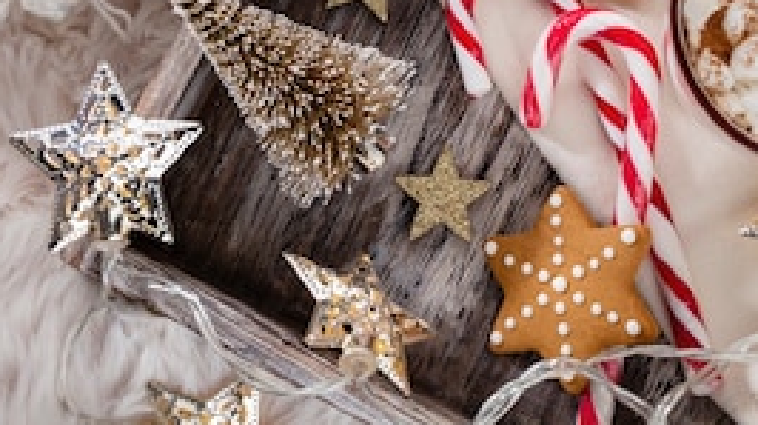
Prompt: I want to know how far the spot at (x=377, y=4) is from the candy cane near (x=625, y=141). No need to be exact.
Response: around 0.08 meters

Prompt: Please tell me the depth of the white cloth napkin near (x=693, y=146) as seen from the camera. No need to be exact.
Response: around 0.73 meters

Prompt: Would you say the spot at (x=463, y=7) sits under 1.3 meters away from the camera? True or false?
Response: true

Prompt: Compute the depth of the candy cane near (x=625, y=141) in camera coordinates. No need to be exact.
Response: around 0.72 meters

Prompt: Based on this photo, what's the distance between the spot at (x=360, y=129) and the white cloth napkin near (x=693, y=146)? No need to be exact.
Response: around 0.10 meters

